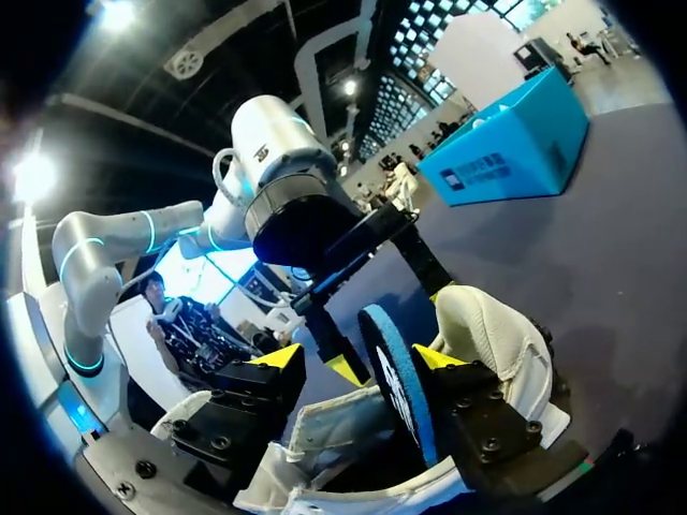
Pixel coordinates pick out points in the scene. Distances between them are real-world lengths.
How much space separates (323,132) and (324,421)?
26.021 ft

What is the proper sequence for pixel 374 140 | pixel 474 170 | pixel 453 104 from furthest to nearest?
pixel 374 140 > pixel 453 104 > pixel 474 170

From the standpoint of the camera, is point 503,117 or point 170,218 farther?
point 170,218

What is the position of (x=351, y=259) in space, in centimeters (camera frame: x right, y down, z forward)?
(-0.6, -0.4, 18.3)

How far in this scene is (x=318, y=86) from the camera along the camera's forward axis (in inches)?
186.36

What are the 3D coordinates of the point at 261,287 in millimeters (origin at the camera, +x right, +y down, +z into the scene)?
(-1999, 474, 4332)

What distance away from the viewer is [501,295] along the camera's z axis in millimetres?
213

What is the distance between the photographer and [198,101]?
2753 millimetres

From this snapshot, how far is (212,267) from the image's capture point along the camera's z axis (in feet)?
5.06

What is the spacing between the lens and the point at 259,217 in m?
0.13

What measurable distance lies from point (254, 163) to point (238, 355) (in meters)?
1.46

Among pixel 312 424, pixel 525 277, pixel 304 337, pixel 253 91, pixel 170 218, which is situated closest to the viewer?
pixel 312 424

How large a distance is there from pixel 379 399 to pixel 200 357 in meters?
1.54

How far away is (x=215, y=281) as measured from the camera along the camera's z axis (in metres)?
1.55

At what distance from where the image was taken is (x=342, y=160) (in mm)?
7027

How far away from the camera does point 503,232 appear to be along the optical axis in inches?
11.29

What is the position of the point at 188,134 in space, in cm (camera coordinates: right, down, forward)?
(-365.0, -277.3, 320.4)

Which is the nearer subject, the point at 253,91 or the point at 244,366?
the point at 244,366

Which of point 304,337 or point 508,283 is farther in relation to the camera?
point 304,337

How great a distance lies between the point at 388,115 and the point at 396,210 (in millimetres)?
7886

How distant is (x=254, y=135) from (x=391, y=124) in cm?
772.9

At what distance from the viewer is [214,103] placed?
3126 millimetres

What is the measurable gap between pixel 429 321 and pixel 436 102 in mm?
7497
